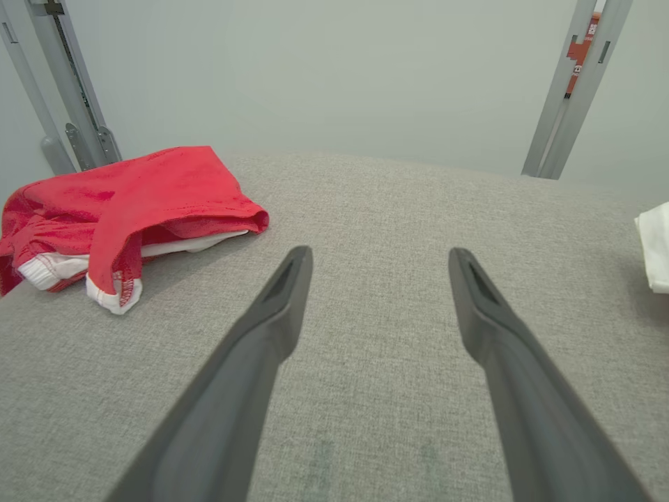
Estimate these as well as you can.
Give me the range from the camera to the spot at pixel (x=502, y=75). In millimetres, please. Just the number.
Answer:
576
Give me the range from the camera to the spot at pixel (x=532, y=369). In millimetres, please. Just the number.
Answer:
64
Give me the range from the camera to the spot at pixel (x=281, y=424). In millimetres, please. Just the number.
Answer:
172
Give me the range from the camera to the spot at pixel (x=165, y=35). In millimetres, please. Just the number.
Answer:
688
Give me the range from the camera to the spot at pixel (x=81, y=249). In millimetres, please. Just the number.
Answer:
244
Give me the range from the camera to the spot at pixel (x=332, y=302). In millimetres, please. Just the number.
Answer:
226
